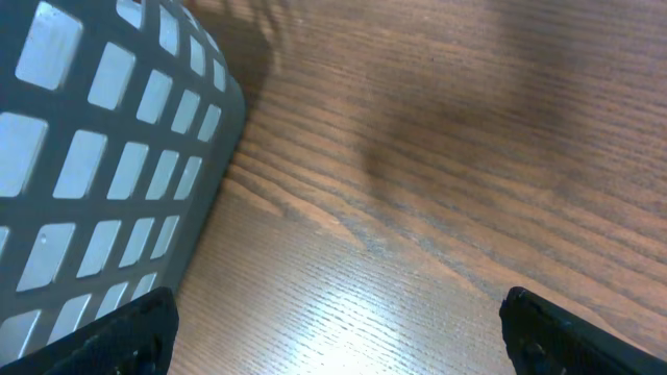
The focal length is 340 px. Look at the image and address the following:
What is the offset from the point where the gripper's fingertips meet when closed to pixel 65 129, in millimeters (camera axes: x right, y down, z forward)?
(-84, -52, 10)

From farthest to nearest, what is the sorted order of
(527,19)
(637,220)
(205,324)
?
(205,324)
(527,19)
(637,220)

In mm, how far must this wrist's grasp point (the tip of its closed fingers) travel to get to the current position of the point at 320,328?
129

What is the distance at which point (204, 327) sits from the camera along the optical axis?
9.06 inches

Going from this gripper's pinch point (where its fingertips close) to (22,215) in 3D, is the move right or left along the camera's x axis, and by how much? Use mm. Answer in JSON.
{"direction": "left", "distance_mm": 94}

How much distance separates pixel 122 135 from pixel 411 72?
16.4 cm

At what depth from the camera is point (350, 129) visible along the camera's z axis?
0.721 ft

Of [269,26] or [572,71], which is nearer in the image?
[572,71]

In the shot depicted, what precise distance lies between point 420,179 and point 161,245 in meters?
0.153

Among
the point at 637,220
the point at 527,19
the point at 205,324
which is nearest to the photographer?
the point at 637,220

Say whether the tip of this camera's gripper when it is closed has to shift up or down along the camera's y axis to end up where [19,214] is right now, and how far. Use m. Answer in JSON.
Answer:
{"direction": "up", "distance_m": 0.026}

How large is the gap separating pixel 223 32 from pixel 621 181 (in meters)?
0.271

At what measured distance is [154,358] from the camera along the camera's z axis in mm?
88

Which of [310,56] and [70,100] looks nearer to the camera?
[70,100]

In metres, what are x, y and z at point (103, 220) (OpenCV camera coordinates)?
(-0.093, 0.013, 0.134)

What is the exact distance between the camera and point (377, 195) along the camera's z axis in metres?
0.212

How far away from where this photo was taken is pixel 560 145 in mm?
191

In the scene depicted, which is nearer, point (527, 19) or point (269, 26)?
point (527, 19)

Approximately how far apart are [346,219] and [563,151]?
0.430 ft

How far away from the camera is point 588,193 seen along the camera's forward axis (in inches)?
7.31

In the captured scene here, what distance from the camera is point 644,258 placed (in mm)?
177

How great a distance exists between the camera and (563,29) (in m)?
0.196

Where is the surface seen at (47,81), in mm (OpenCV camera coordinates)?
(-82, -31, 96)

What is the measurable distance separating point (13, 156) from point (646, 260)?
272mm

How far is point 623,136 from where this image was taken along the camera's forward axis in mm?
184

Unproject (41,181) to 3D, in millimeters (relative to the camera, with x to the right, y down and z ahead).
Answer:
(-91, -2, 104)
